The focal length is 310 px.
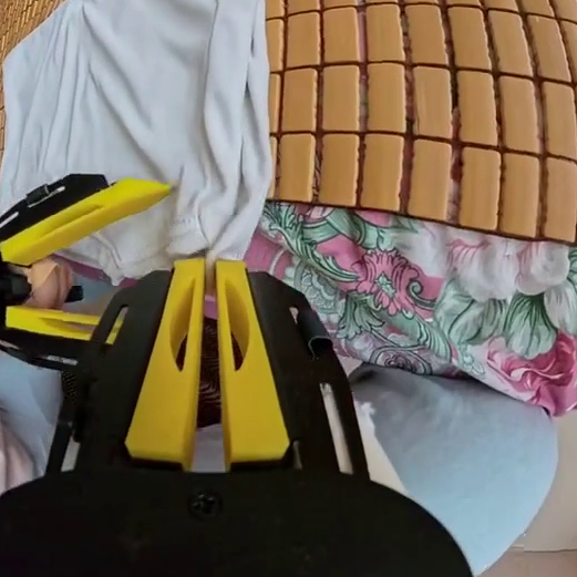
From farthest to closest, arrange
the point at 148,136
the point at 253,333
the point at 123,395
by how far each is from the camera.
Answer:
the point at 148,136 → the point at 253,333 → the point at 123,395

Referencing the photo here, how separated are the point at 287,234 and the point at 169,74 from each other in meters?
0.14

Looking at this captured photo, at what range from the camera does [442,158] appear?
0.13 metres

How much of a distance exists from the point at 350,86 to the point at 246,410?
6.06 inches

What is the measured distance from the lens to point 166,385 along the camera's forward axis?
0.222 ft

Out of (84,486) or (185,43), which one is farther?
(185,43)

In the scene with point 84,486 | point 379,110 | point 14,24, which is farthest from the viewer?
point 14,24

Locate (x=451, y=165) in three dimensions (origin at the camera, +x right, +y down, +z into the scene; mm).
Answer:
(80, -55, 133)

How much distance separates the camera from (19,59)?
227 mm

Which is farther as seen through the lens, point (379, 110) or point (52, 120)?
point (52, 120)

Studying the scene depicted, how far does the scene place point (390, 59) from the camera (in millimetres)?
128

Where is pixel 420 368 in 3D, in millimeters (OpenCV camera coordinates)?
(82, 49, 183)

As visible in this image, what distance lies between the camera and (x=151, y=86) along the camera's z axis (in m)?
0.17

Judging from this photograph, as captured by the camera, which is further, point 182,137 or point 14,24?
point 14,24

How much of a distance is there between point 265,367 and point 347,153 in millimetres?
119

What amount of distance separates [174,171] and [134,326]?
0.13 meters

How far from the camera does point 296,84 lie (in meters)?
0.15

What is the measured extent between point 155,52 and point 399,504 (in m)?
0.26

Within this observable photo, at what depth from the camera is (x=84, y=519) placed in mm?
36

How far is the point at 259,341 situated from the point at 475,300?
0.12 meters

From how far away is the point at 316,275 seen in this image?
18.2 centimetres

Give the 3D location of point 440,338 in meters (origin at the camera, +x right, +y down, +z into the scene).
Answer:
(0.082, 0.027, 0.158)

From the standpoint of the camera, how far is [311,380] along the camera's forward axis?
0.253 ft
